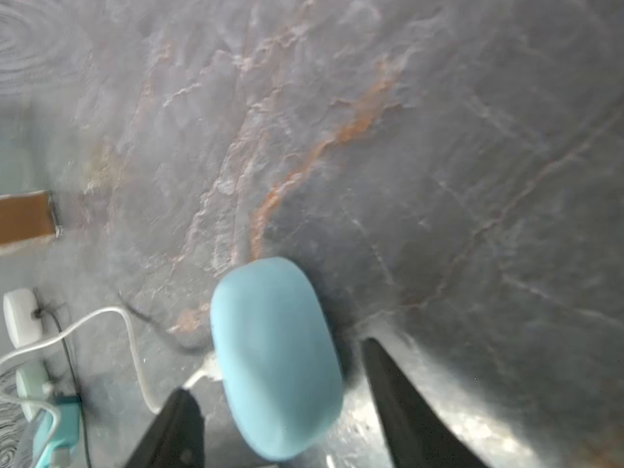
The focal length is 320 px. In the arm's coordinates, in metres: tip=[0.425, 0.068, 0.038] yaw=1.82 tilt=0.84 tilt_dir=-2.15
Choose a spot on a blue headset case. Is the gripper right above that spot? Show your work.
Blue headset case: pixel (277, 357)
Spot straight below the gripper: (333, 364)
Error right in the image ≈ -0.015 m
Error up in the image ≈ 0.003 m
Image right, in the arm's axes = (cos(yaw), sin(yaw)) = (cos(1.82), sin(1.82)) = (-0.247, 0.969)
Image up, in the arm's axes = (-sin(yaw), cos(yaw)) = (-0.969, -0.247)
Move = error right × image right + error up × image up = -0.015 × (-0.247, 0.969) + 0.003 × (-0.969, -0.247) = (0.001, -0.015) m
New position = tip + move = (0.425, 0.068) + (0.001, -0.015) = (0.426, 0.053) m
Length of the move = √(0.001² + (-0.015)²) = 0.015 m
Lined up (within 0.02 m)? 0.015 < 0.02, so yes
